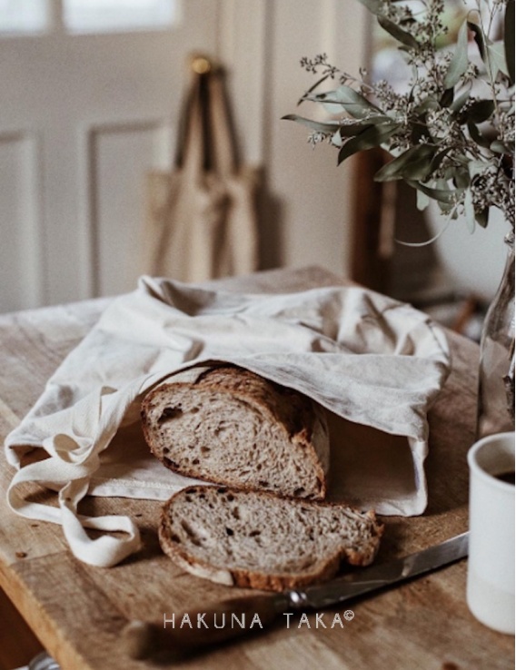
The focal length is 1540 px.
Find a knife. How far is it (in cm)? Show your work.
Location: (280, 604)
Edges: (127, 647), (465, 549)
Apparent size = sqrt((465 - 127)**2 + (647 - 549)**2) = 352 px
True size ~ 20.5 cm
Distance from the camera = focal length * true size / apparent size = 1540 * 20.5 / 352 = 89.7 cm
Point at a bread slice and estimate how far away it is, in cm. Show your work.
Location: (264, 536)
Edges: (159, 529), (377, 544)
Apparent size = sqrt((377 - 159)**2 + (544 - 529)**2) = 219 px
True size ~ 13.9 cm
Distance from the camera = focal length * true size / apparent size = 1540 * 13.9 / 219 = 97.7 cm
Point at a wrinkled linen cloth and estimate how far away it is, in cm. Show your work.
Location: (248, 334)
Edges: (8, 439), (448, 352)
Apparent size = sqrt((448 - 8)**2 + (439 - 352)**2) = 449 px
True size ~ 32.6 cm
Distance from the camera = focal length * true size / apparent size = 1540 * 32.6 / 449 = 111.8 cm
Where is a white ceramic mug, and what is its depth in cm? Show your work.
Location: (492, 532)
Edges: (491, 436), (494, 628)
Apparent size = sqrt((494 - 491)**2 + (628 - 436)**2) = 192 px
True size ~ 11.1 cm
Distance from the camera = focal length * true size / apparent size = 1540 * 11.1 / 192 = 89.0 cm
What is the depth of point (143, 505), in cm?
103.7
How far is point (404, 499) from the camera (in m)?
1.043
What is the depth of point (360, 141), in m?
1.020
